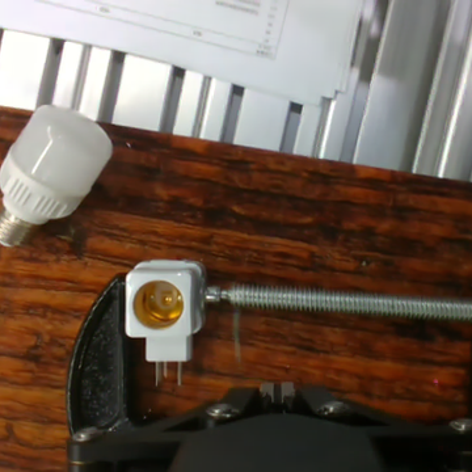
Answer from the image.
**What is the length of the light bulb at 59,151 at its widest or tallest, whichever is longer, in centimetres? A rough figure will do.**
10 cm

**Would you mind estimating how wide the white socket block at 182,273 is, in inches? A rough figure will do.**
2 in

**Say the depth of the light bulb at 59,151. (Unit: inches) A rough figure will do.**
13 in

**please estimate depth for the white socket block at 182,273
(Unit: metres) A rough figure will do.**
0.35 m

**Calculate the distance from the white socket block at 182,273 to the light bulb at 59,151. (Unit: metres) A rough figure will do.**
0.10 m

